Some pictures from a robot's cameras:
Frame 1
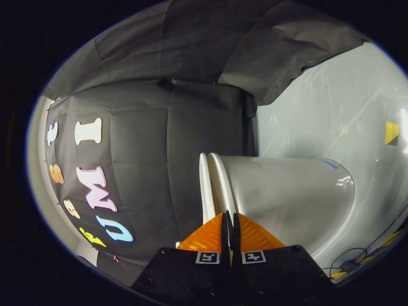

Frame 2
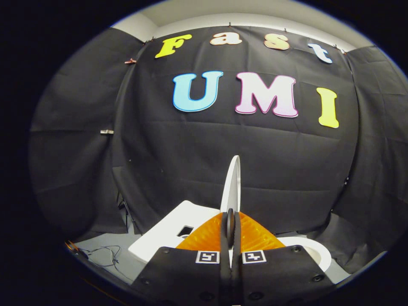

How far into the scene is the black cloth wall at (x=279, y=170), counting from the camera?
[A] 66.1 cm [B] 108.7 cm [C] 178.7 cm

[A] 66.1 cm

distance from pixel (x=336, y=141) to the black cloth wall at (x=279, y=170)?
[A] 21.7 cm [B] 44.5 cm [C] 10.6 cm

[B] 44.5 cm

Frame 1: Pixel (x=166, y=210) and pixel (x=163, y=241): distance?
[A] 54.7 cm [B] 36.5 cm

[B] 36.5 cm

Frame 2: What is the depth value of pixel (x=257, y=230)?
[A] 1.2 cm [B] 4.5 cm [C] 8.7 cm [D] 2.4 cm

[C] 8.7 cm

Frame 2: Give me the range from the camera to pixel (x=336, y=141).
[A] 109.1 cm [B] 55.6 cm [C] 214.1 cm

[B] 55.6 cm

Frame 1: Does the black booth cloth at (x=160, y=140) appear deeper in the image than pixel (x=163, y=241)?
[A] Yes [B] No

[B] No

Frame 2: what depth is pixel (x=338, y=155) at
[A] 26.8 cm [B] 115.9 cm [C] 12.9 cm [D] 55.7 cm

[D] 55.7 cm

